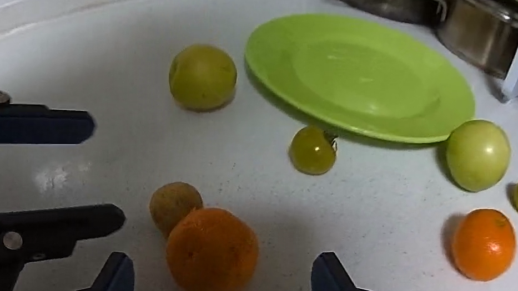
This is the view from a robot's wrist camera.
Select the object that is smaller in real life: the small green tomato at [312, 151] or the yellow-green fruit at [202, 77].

the small green tomato

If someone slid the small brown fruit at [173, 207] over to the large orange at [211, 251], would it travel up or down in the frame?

down

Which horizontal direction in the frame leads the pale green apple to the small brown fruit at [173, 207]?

left

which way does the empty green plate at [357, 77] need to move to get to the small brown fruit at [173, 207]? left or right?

left

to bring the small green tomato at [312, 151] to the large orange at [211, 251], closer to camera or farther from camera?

closer

